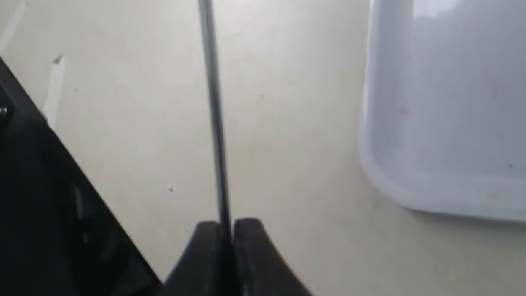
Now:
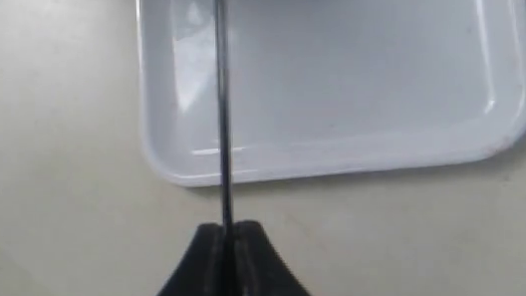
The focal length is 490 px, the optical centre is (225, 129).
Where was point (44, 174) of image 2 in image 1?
[244, 162]
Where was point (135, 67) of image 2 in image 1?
[360, 62]
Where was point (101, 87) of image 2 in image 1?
[316, 80]
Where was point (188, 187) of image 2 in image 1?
[409, 209]
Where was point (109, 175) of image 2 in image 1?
[313, 177]
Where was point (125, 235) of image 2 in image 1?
[322, 245]
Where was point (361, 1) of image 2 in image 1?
out of view
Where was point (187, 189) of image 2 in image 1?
[406, 211]
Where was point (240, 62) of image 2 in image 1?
[501, 70]
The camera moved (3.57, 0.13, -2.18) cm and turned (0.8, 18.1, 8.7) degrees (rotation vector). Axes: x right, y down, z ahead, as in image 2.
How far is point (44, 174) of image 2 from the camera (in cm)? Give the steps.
Same point in image 1: (244, 162)
Lens distortion: small
Without the rotation = (244, 162) rotated by (-0.8, -18.1, -8.7) degrees = (92, 179)
Disparity in x = 92 - 44 = 48 px
Pixels from centre = 92 - 225 = -133 px
Depth = (focal length · move right - pixels from centre · move ahead) / disparity = (490 · 3.57 - (-133) · (-2.18)) / 48 = (1749.3 - 289.94) / 48 = 1459.36 / 48 = 30.4 cm
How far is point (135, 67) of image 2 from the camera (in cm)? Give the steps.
Same point in image 1: (360, 62)
Lens distortion: small
Without the rotation = (360, 62) rotated by (-0.8, -18.1, -8.7) degrees = (192, 64)
Disparity in x = 192 - 135 = 57 px
Pixels from centre = 192 - 225 = -33 px
Depth = (focal length · move right - pixels from centre · move ahead) / disparity = (490 · 3.57 - (-33) · (-2.18)) / 57 = (1749.3 - 71.94) / 57 = 1677.36 / 57 = 29.4 cm
